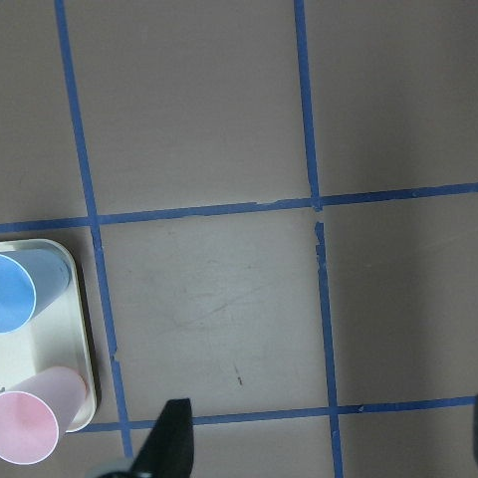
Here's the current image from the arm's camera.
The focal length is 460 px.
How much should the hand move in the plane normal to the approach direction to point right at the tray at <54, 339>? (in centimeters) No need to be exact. 28 centimeters to the left / 9 centimeters down
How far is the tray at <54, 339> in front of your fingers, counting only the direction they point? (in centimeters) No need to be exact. Approximately 34 centimeters
